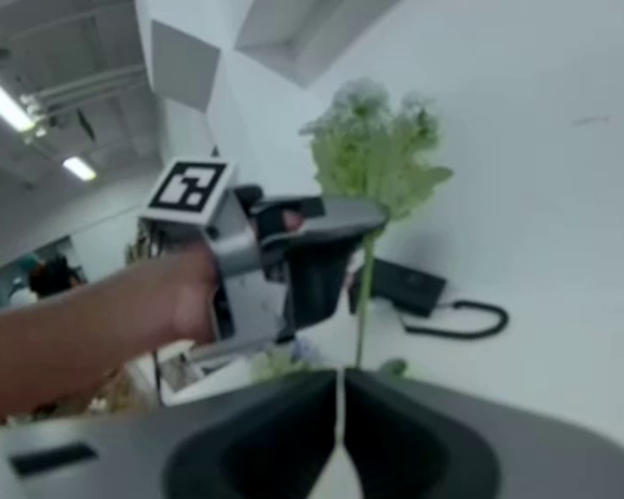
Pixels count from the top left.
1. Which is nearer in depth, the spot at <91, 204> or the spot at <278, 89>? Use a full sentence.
When the spot at <91, 204> and the spot at <278, 89> are compared by distance to the camera, the closer is the spot at <278, 89>.
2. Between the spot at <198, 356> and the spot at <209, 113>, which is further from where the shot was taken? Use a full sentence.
Of the pair the spot at <209, 113> and the spot at <198, 356>, the one farther out is the spot at <209, 113>.
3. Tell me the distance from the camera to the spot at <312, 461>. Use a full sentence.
Looking through the camera, the spot at <312, 461> is about 86 mm away.
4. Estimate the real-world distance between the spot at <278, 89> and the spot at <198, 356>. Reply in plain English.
Straight-line distance, the spot at <278, 89> to the spot at <198, 356>: 675 mm.
